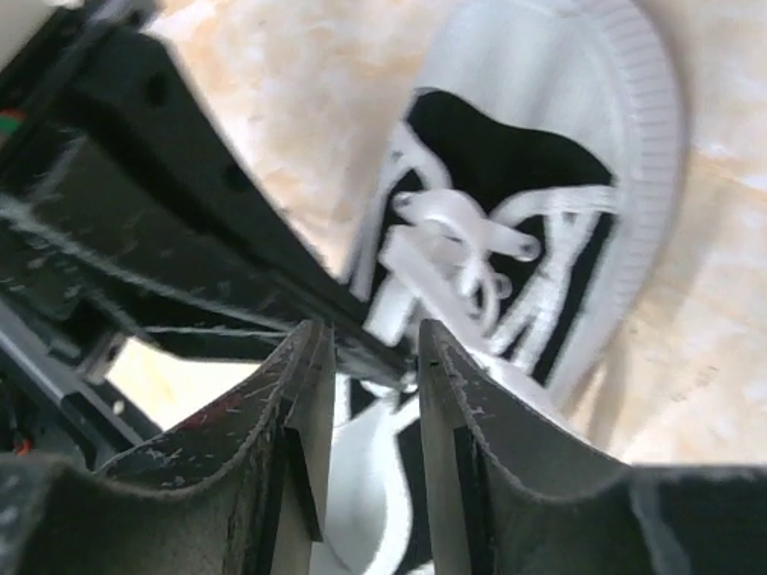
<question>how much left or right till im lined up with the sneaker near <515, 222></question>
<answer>Should be 1.7 in to the right.</answer>
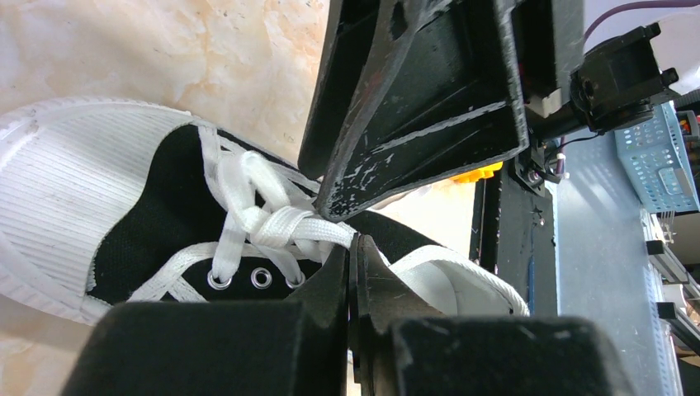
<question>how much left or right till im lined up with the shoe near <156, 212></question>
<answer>Should be 2.9 in to the left.</answer>
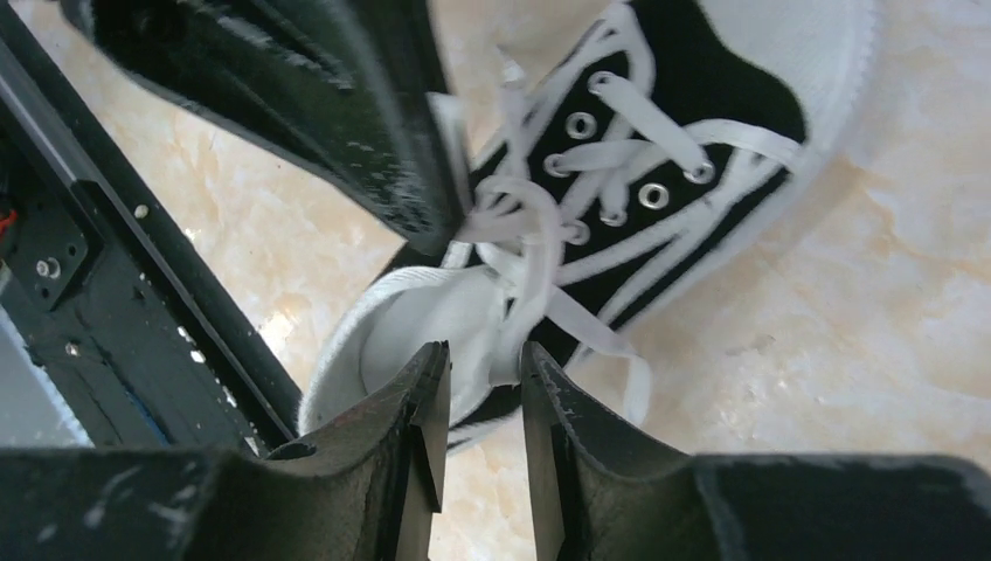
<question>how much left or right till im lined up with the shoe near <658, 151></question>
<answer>Should be 2.2 in to the right.</answer>
